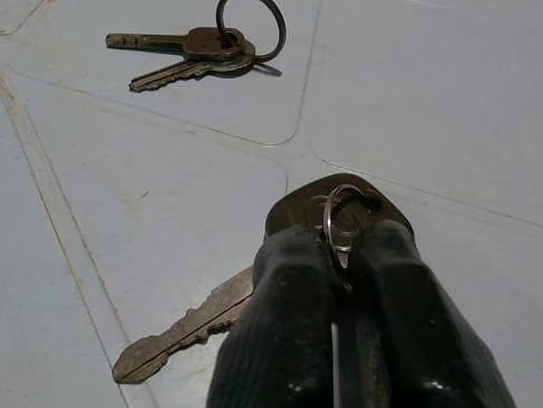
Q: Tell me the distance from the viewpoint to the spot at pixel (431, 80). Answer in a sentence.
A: The camera sees the spot at pixel (431, 80) at a depth of 17.3 centimetres.
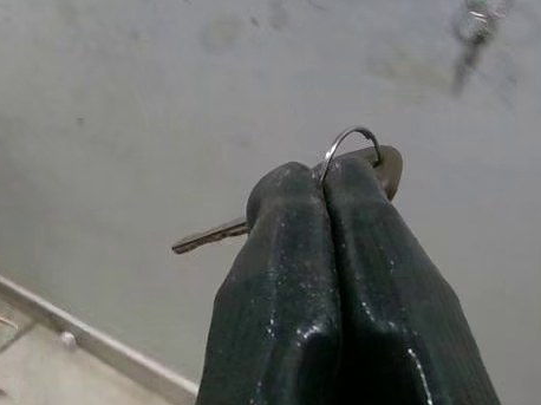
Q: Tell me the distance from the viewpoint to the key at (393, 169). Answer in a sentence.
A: The camera sees the key at (393, 169) at a depth of 11.3 centimetres.
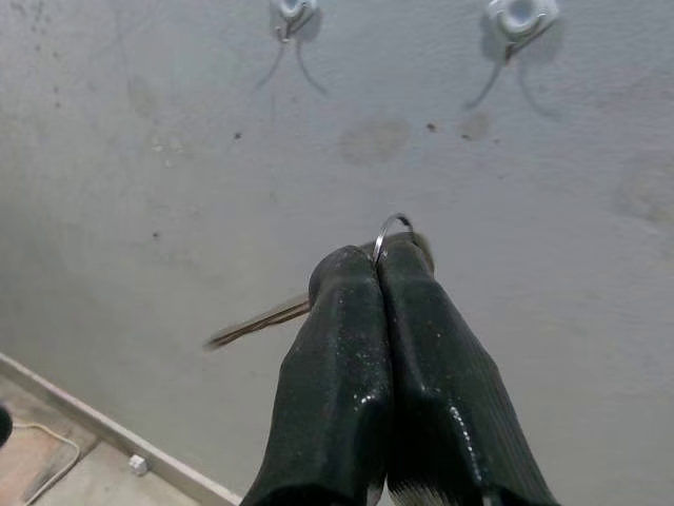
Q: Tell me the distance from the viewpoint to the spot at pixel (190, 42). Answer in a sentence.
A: The camera sees the spot at pixel (190, 42) at a depth of 50.2 centimetres.
